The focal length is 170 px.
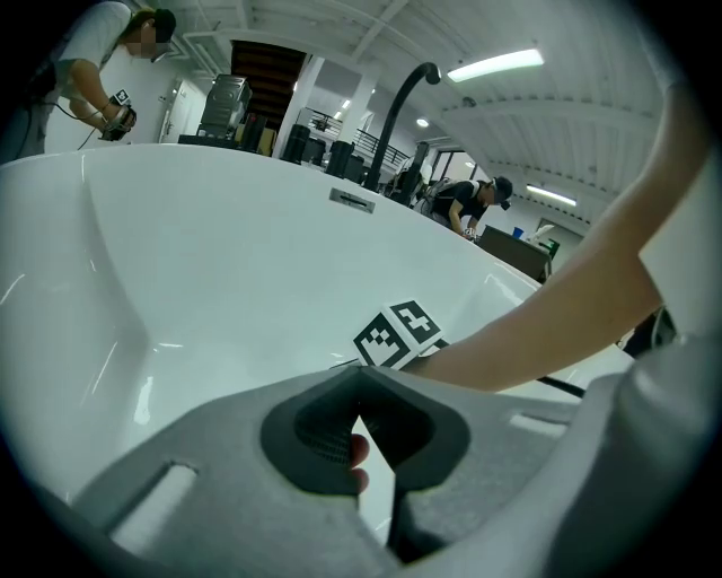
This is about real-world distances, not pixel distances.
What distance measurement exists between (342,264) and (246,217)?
243mm

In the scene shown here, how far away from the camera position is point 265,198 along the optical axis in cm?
29.8

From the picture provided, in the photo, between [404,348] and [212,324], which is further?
[212,324]

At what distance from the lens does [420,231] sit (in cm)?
47.9

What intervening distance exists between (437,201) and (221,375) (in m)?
1.938

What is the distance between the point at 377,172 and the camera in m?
0.383

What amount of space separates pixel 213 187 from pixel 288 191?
153mm

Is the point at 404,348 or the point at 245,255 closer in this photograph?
the point at 404,348

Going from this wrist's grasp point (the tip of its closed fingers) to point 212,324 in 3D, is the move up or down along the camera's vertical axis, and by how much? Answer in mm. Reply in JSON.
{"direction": "down", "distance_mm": 44}

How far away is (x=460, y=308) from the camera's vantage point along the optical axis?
0.697m

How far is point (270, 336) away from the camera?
421mm

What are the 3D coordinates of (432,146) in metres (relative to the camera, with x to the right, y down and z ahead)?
(3.821, -7.411, 7.195)

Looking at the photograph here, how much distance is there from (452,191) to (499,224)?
531.1 cm

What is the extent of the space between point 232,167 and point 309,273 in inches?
11.16

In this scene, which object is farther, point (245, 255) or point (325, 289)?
point (325, 289)

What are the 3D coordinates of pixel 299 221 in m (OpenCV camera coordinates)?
(-0.132, -0.138, 0.345)

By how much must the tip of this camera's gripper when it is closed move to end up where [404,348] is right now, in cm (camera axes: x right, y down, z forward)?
(3.4, 0.7, 4.4)

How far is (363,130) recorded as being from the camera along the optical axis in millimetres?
6691

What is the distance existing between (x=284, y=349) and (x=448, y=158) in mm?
10197

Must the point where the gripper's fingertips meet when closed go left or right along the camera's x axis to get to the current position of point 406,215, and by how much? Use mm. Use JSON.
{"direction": "right", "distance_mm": 118}

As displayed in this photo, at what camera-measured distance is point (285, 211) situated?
12.81 inches

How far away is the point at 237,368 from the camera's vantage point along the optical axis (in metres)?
0.390

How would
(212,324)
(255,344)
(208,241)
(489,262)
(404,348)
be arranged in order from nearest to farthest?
(404,348)
(208,241)
(212,324)
(255,344)
(489,262)

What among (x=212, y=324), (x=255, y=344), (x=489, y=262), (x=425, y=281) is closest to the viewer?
(x=212, y=324)

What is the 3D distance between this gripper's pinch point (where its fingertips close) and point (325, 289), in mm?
341

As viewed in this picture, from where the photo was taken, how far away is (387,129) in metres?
0.335

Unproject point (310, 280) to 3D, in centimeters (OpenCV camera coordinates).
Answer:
(-12.3, -1.2, 41.0)
